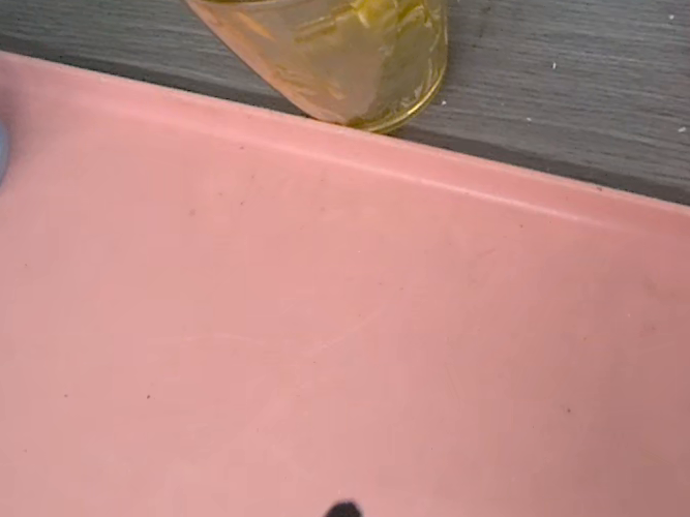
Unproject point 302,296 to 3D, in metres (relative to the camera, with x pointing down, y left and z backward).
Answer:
(0.010, 0.011, -0.250)

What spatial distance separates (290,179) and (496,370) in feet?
0.33

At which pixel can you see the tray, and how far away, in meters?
(120, 420), 0.258 meters

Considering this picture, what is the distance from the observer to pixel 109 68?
312 mm

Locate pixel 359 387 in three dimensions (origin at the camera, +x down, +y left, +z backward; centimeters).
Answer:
(3.7, -0.7, -23.4)

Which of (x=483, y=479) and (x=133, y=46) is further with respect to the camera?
(x=133, y=46)

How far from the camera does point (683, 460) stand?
0.636 feet

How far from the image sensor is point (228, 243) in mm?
265

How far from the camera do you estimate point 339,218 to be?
0.834ft

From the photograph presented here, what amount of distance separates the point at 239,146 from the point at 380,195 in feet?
0.20

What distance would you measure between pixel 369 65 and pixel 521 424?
0.11 metres

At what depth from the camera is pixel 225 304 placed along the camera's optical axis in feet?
0.85

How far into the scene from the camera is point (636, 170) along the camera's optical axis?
22.5 centimetres

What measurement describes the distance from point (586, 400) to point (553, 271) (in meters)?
0.04

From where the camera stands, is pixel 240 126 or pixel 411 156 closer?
pixel 411 156

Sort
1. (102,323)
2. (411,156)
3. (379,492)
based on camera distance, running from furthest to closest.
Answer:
(102,323), (411,156), (379,492)

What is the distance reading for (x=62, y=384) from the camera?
26.9cm

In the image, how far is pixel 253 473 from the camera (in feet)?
0.78
